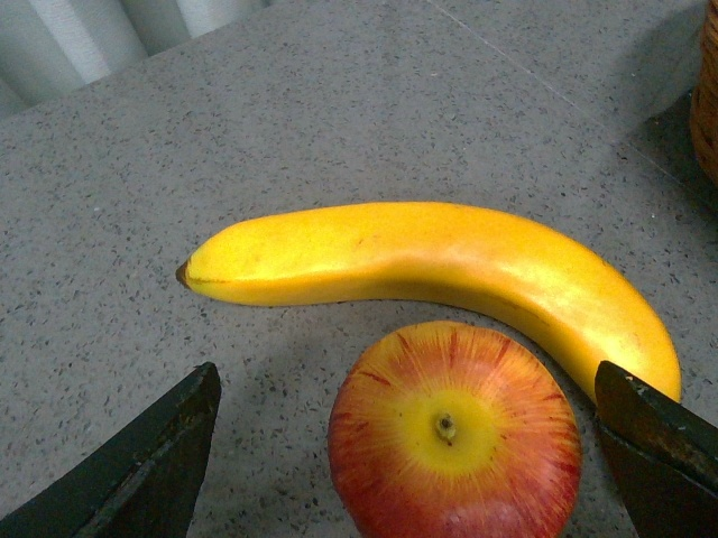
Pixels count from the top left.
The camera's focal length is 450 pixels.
Of the surface at x=379, y=471 and the surface at x=379, y=266, which one is farther from the camera?
A. the surface at x=379, y=266
B. the surface at x=379, y=471
Answer: A
How far is the surface at x=462, y=395 from me, looking through this camera?
A. 0.064 meters
B. 0.105 meters
Answer: B
Determine the distance from the surface at x=379, y=471 to the surface at x=534, y=175.
A. 0.090 meters
B. 0.169 meters
Answer: B
Camera distance of the surface at x=534, y=175?
A. 0.969 meters
B. 0.457 meters
C. 2.053 meters
D. 0.216 meters
Answer: D
